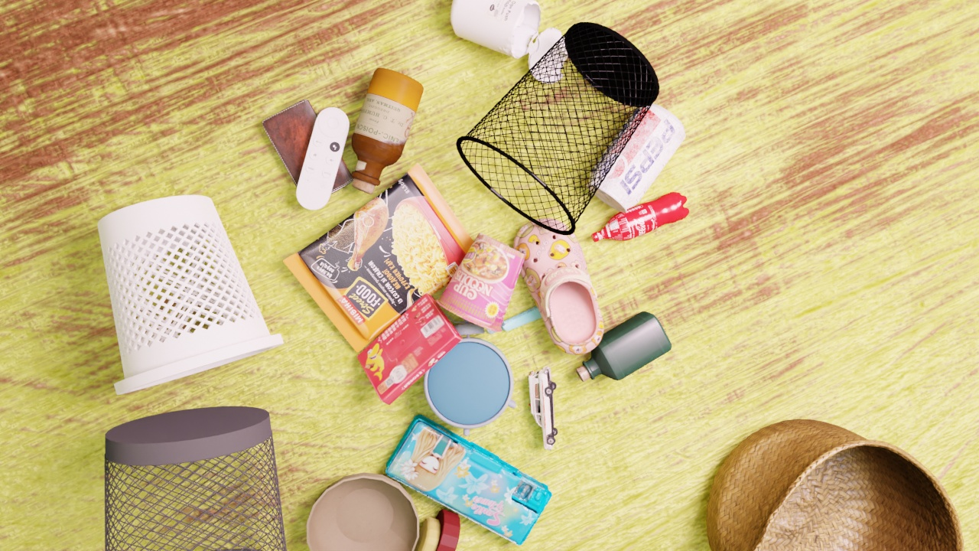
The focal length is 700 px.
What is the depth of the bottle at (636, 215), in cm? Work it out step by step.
Edges: (592, 236), (686, 201)
Physical size ≈ 14.1 cm
Size in pixels = sqrt((686 - 592)^2 + (236 - 201)^2) = 100 px
Depth = focal length * physical size / size in pixels = 700 * 14.1 / 100 = 98.7 cm
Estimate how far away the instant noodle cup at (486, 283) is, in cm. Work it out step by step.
Edges: (505, 244), (467, 321)
Physical size ≈ 11.5 cm
Size in pixels = sqrt((505 - 467)^2 + (321 - 244)^2) = 86 px
Depth = focal length * physical size / size in pixels = 700 * 11.5 / 86 = 93.6 cm
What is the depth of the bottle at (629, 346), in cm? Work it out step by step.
Edges: (579, 376), (662, 327)
Physical size ≈ 13.7 cm
Size in pixels = sqrt((662 - 579)^2 + (376 - 327)^2) = 96 px
Depth = focal length * physical size / size in pixels = 700 * 13.7 / 96 = 99.9 cm
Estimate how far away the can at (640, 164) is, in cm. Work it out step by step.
Edges: (672, 114), (611, 207)
Physical size ≈ 15.2 cm
Size in pixels = sqrt((672 - 611)^2 + (207 - 114)^2) = 111 px
Depth = focal length * physical size / size in pixels = 700 * 15.2 / 111 = 95.9 cm
